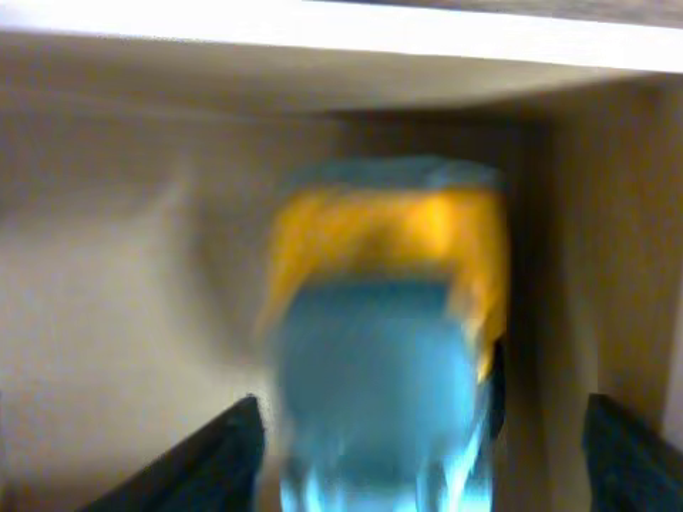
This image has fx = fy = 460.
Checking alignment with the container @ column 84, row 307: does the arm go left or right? Left
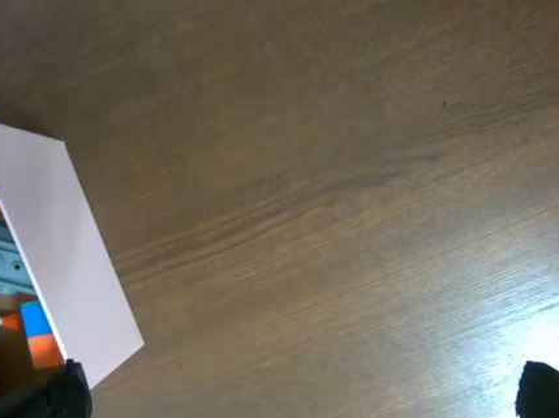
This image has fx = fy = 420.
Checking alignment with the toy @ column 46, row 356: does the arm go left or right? Left
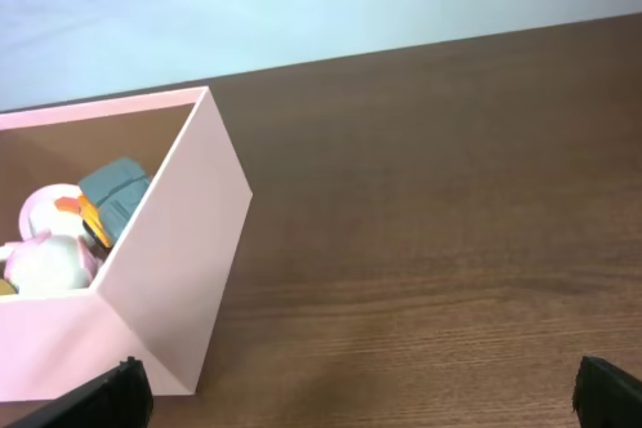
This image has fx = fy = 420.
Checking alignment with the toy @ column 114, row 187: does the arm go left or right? Left
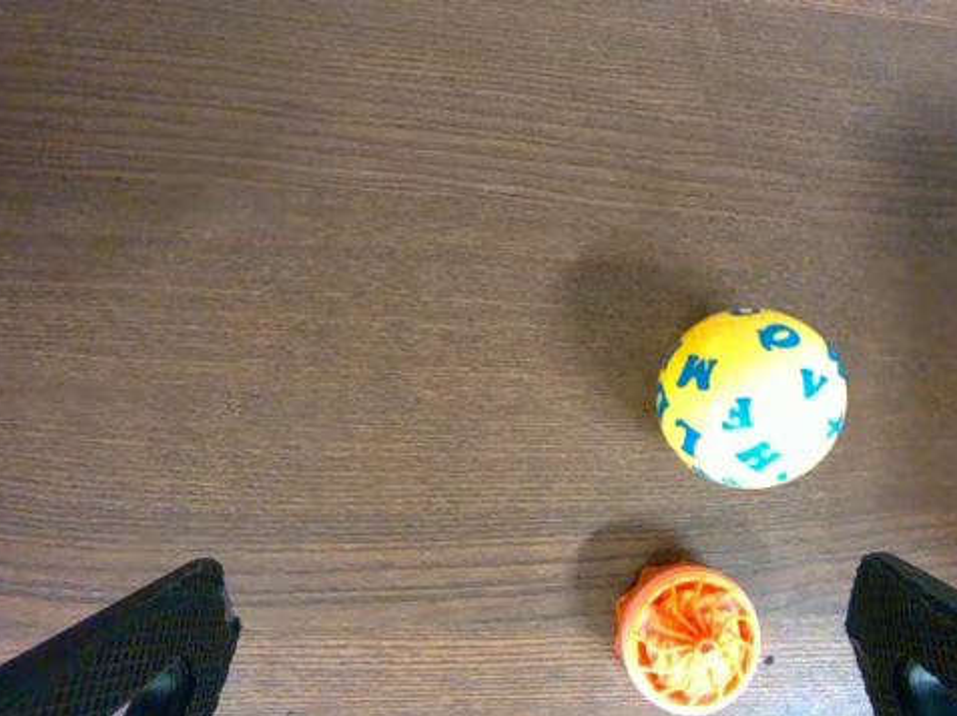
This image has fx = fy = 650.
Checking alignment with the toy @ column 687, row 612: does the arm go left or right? Right
